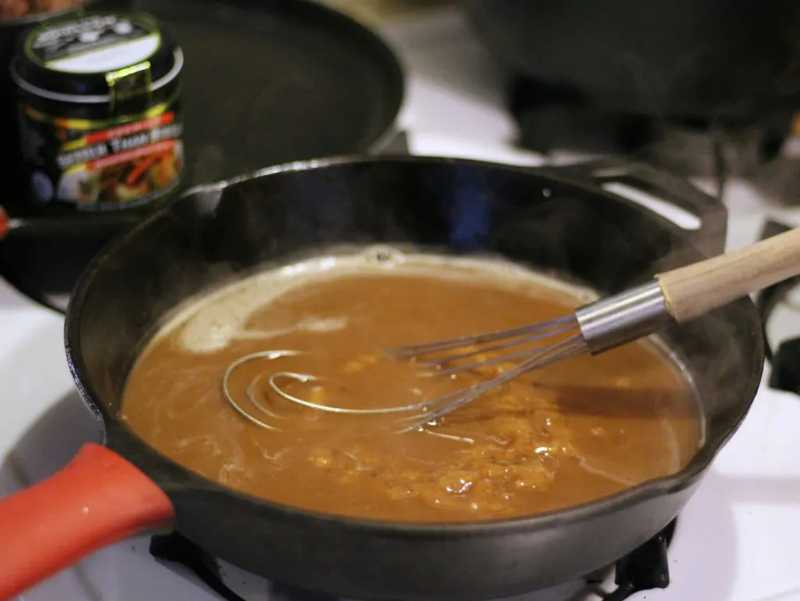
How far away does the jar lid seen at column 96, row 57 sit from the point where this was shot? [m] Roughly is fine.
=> 0.61m
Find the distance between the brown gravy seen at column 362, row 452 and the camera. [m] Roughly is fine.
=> 0.52m
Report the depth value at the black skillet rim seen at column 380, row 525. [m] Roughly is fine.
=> 0.43m
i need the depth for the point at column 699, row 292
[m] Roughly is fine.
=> 0.51m
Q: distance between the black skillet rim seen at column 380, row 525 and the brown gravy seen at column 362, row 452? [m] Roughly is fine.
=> 0.09m
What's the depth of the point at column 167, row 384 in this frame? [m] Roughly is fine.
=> 0.56m
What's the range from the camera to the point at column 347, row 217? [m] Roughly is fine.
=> 0.65m
